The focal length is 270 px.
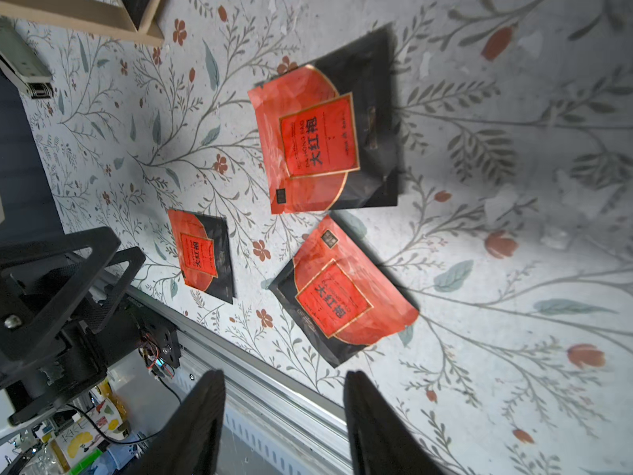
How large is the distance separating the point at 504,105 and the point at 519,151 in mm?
19

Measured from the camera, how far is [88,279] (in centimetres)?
15.2

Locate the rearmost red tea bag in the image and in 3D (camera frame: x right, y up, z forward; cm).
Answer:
(321, 139), at (0.2, 5.4, 15.8)

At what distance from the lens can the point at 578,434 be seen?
0.486 feet

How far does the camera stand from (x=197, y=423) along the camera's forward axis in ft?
0.22

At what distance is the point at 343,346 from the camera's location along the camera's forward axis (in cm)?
20.2

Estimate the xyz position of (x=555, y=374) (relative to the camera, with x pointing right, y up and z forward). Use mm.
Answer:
(114, -62, 145)

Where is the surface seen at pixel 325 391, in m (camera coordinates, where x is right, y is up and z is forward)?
(0.006, -0.122, 0.232)

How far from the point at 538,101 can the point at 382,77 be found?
6.4 cm

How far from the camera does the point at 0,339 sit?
0.12 m

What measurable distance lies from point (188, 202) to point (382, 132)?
7.57 inches

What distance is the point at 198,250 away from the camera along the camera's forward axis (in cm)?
26.1

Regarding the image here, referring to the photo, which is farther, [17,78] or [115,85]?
[17,78]

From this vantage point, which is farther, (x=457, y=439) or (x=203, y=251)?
(x=203, y=251)

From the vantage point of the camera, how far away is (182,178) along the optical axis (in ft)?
0.79

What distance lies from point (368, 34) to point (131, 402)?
0.76m

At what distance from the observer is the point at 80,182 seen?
367mm

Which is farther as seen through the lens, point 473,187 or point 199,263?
point 199,263
